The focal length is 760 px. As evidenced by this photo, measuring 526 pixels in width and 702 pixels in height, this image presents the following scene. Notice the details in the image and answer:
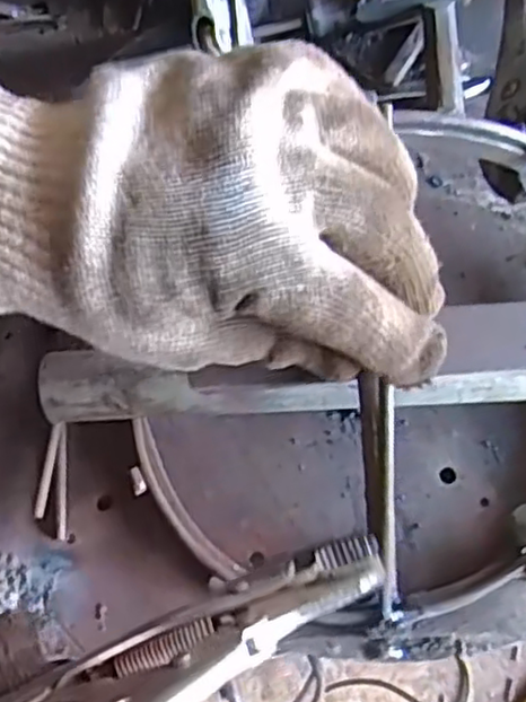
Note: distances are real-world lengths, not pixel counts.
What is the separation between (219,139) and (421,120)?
0.119 m

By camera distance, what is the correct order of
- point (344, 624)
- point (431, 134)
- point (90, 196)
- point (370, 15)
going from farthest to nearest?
1. point (370, 15)
2. point (344, 624)
3. point (431, 134)
4. point (90, 196)

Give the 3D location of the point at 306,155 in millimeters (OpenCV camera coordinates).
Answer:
(12, -55, 211)

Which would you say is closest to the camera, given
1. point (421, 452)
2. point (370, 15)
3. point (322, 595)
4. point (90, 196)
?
point (90, 196)

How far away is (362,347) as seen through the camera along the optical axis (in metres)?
0.230

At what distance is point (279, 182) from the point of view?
8.16 inches

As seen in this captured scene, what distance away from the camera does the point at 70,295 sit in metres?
0.218

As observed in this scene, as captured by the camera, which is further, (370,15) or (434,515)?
(370,15)

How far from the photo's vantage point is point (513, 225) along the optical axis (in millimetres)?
413

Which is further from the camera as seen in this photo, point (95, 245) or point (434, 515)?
point (434, 515)

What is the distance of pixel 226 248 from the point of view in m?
0.201

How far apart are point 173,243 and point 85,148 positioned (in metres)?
0.040

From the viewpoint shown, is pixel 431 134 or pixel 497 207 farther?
pixel 497 207

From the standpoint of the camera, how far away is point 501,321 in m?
0.284

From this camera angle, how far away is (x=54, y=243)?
214 mm

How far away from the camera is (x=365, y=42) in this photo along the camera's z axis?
49.4 centimetres

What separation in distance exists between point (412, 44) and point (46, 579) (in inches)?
15.08

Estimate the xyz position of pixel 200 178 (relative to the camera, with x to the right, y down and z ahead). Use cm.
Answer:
(-1.7, -4.7, 20.3)

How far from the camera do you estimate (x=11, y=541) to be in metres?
0.359

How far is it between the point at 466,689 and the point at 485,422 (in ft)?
2.826

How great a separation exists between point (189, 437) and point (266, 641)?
14.6 cm

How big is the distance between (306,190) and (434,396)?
0.161 m

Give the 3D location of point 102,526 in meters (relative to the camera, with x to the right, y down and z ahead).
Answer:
(-0.076, 0.082, 0.361)
